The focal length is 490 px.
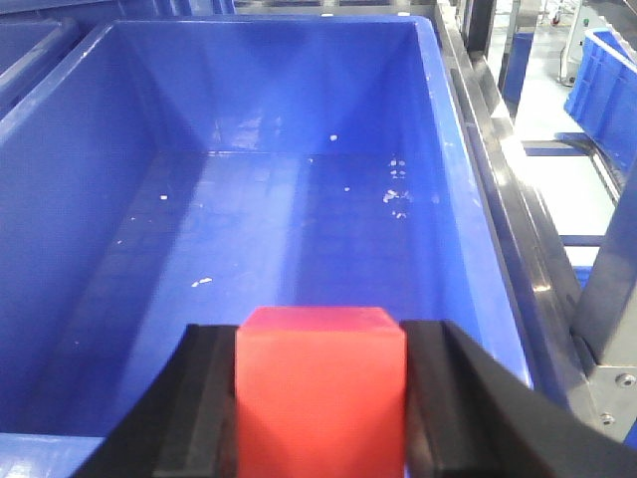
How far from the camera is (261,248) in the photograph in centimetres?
51.2

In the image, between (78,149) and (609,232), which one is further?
(78,149)

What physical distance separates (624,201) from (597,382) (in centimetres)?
14.0

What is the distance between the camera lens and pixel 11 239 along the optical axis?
1.236ft

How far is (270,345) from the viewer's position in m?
0.093

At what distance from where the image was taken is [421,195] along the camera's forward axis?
0.458m

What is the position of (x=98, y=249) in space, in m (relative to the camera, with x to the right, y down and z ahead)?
(-0.220, 0.027, 0.495)

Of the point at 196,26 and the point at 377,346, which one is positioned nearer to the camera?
the point at 377,346

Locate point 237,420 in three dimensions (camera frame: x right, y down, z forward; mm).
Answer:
(-15, 37, 92)

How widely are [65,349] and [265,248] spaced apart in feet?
0.661

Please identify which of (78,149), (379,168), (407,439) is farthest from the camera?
(379,168)

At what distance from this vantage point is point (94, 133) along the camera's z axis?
19.28 inches

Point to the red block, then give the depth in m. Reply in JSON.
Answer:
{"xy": [320, 393], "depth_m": 0.094}

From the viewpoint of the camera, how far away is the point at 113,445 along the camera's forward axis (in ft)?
0.237

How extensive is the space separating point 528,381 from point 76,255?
15.78 inches

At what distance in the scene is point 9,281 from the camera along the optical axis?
37.5 cm

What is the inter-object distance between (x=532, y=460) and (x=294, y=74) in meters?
0.546

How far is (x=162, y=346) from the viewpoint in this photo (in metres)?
0.430
